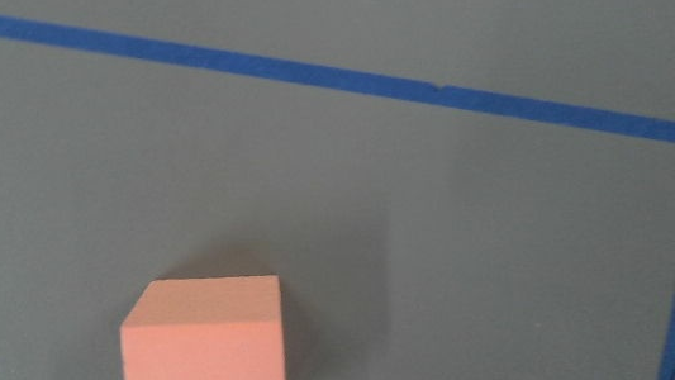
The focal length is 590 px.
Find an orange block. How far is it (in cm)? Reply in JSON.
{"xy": [200, 338], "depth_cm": 21.8}
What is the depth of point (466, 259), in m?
0.279
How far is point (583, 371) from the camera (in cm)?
28.5
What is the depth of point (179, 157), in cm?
27.4
